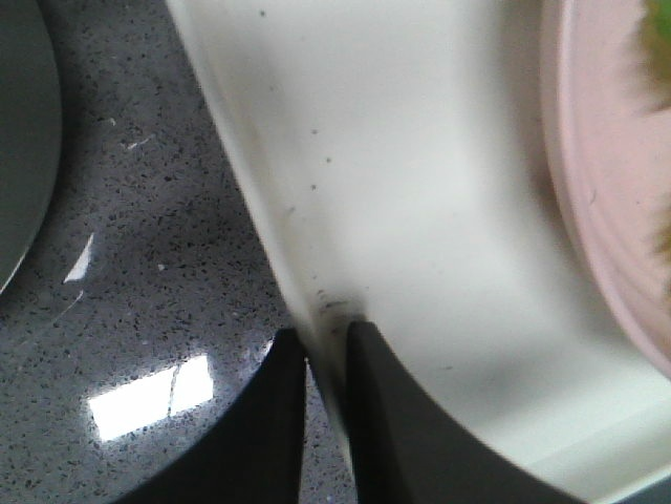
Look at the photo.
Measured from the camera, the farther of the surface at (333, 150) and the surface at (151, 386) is the surface at (151, 386).
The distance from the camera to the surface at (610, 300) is 124 mm.
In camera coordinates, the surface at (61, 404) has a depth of 237 mm.
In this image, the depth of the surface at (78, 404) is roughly 238 mm.
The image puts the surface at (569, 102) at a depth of 120 mm.
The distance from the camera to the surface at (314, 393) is 265 mm.
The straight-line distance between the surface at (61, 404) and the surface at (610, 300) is 228 mm.
